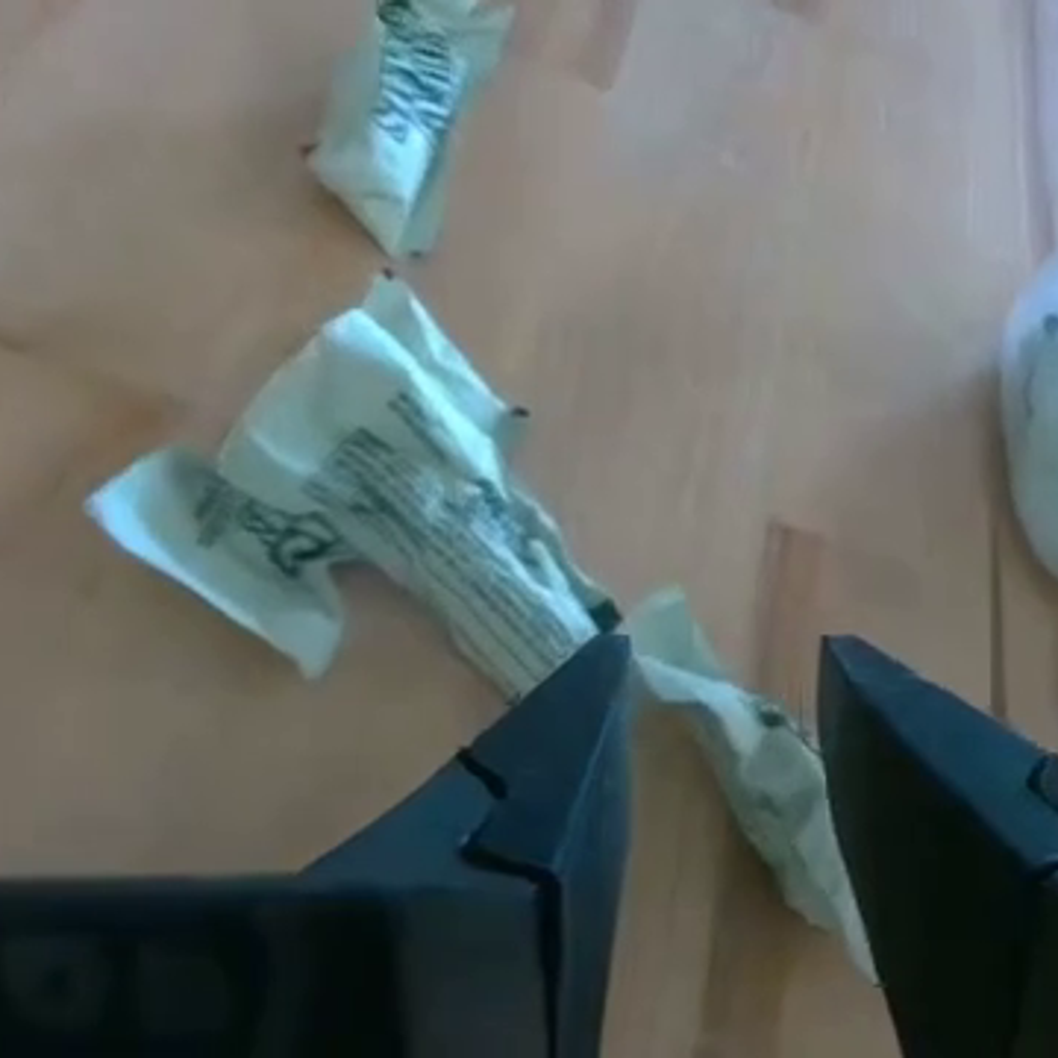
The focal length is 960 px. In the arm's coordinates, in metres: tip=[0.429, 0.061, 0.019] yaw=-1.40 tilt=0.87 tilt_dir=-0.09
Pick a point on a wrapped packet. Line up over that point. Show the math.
Wrapped packet: pixel (733, 756)
Spot straight below the gripper: (676, 741)
Gap right in the picture ≈ 0.007 m
Gap up in the picture ≈ -0.002 m
Picture right, in the arm's axes = (cos(yaw), sin(yaw)) = (cos(-1.40), sin(-1.40)) = (0.170, -0.985)
Picture up, in the arm's axes = (-sin(yaw), cos(yaw)) = (0.985, 0.170)
Move = gap right × picture right + gap up × picture up = 0.007 × (0.170, -0.985) + (-0.002) × (0.985, 0.170) = (-0.001, -0.007) m
Target = tip + move = (0.429, 0.061) + (-0.001, -0.007) = (0.428, 0.054) m
Length of the move = √((-0.001)² + (-0.007)²) = 0.007 m
Lined up to begin with (within 0.02 m)? 0.007 < 0.02, so yes
